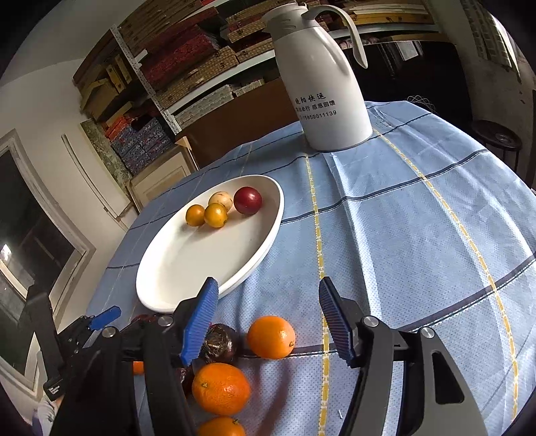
<question>Which of the dark fruit at pixel (248, 200) and the cloth at pixel (427, 223) is at the greater distance from the camera?</question>
<answer>The dark fruit</answer>
<question>the dark fruit at pixel (248, 200) how wide</question>
<answer>About 0.039 meters</answer>
<question>What is the depth value of the white thermos jug?</question>
<answer>About 0.261 meters</answer>
